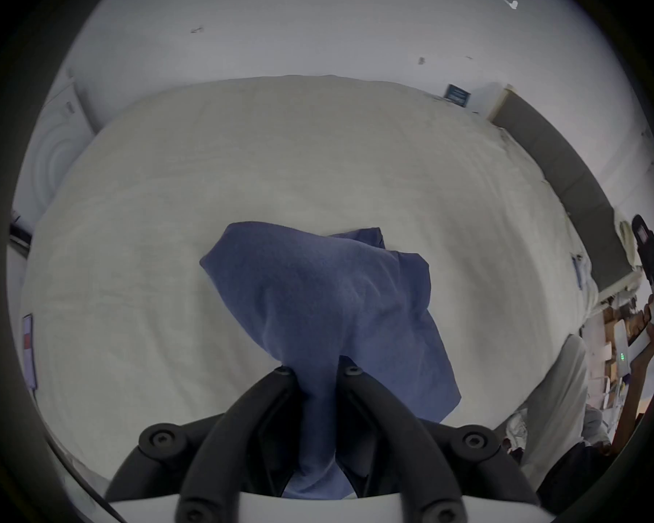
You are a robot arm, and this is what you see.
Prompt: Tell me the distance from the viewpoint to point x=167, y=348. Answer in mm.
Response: 173 millimeters

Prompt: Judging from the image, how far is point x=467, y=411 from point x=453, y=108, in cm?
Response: 115.9 centimeters

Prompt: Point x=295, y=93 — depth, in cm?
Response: 48.0 centimeters

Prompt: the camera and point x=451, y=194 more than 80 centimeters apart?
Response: nope

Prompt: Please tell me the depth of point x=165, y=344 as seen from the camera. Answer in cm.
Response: 17.4 centimeters

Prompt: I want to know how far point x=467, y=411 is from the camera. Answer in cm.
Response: 19.4 centimeters

